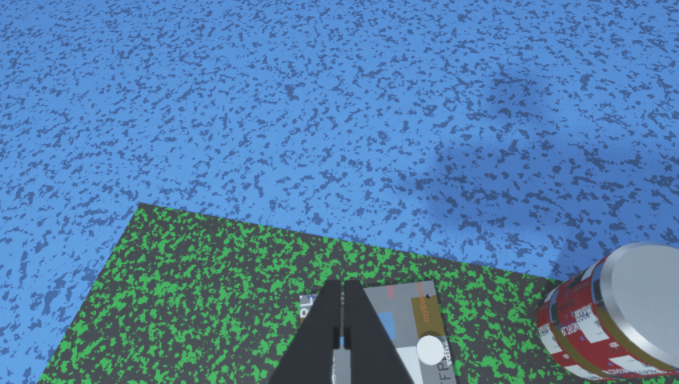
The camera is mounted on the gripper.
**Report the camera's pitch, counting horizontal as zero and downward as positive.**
59°

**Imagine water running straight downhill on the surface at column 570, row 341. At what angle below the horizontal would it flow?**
90°

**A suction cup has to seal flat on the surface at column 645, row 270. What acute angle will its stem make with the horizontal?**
90°

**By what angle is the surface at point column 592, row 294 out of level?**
90°

